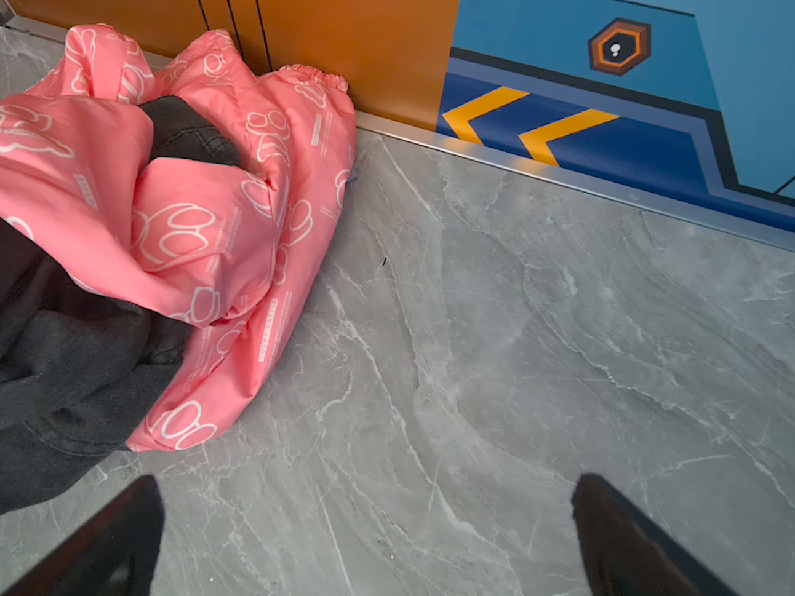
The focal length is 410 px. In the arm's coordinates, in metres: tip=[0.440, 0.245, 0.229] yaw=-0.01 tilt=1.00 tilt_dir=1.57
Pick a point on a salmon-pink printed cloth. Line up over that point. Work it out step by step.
Salmon-pink printed cloth: at (191, 238)
Where the gripper would land: (368, 511)
Error right in the picture ≈ -0.094 m
Error up in the picture ≈ 0.121 m
Picture right, in the arm's axes = (cos(yaw), sin(yaw)) = (cos(-0.01), sin(-0.01)) = (1.000, -0.010)
Picture up, in the arm's axes = (-sin(yaw), cos(yaw)) = (0.010, 1.000)
Move = error right * picture right + error up * picture up = -0.094 * (1.000, -0.010) + 0.121 * (0.010, 1.000) = (-0.093, 0.122) m
New position = tip + move = (0.440, 0.245) + (-0.093, 0.122) = (0.347, 0.367) m
Length of the move = sqrt((-0.093)^2 + 0.122^2) = 0.153 m
Lined up before moving (within 0.02 m)? 0.153 >= 0.02, so no
